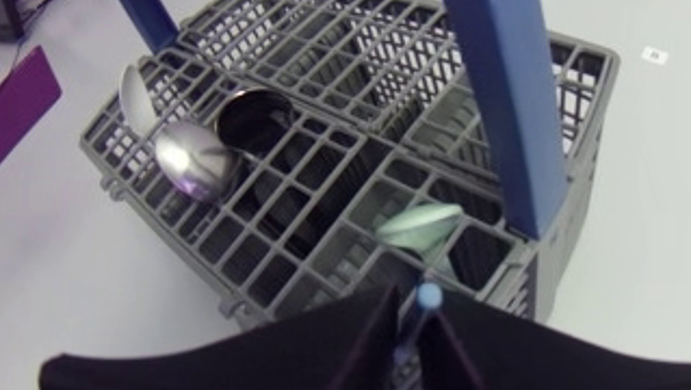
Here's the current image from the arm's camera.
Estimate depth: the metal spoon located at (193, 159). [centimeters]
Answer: 17.1 cm
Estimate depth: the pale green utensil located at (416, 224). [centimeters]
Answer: 12.2 cm
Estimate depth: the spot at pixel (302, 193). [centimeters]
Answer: 15.8 cm
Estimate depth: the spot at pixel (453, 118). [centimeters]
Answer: 16.4 cm
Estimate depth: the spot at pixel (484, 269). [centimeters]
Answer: 13.1 cm
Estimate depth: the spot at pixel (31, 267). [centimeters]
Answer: 38.6 cm
